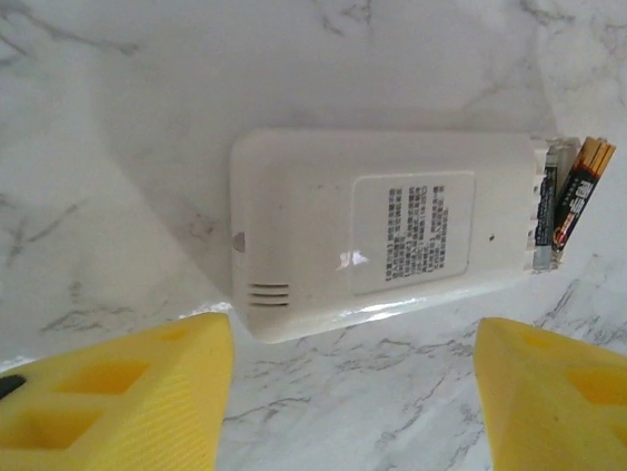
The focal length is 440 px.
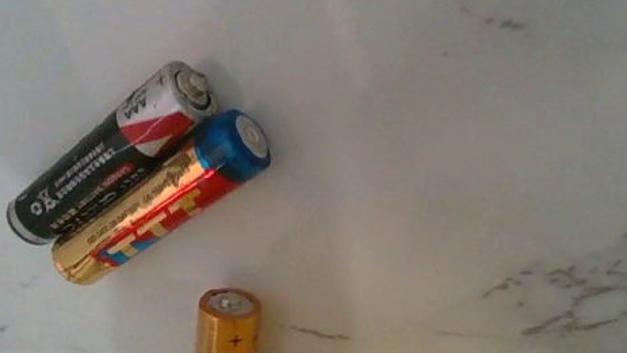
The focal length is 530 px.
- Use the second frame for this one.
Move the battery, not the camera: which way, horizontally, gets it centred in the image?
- Right
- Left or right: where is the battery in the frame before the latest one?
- Right
